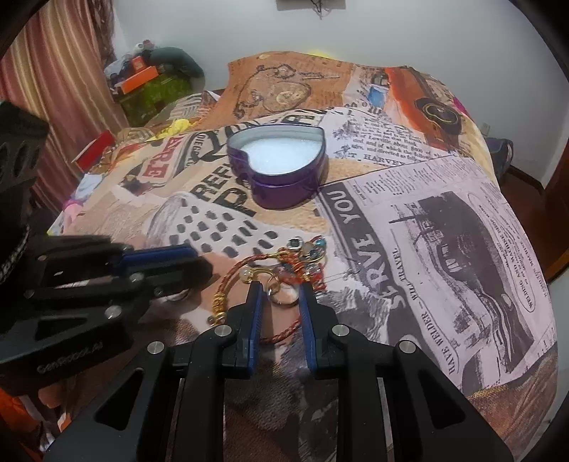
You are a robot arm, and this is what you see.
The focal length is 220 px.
- What's the extra depth of the spot at pixel (218, 149) beyond the spot at pixel (437, 356)? Measure in cm. No need to be exact.
- 18 centimeters
- Looking at this photo, what's the depth of the spot at pixel (434, 204)? Measure in cm. No need to be exact.
- 16 centimeters
- The spot at pixel (400, 337) and the spot at pixel (442, 338): distance? Measure in cm. No need to be exact.
- 3 centimeters
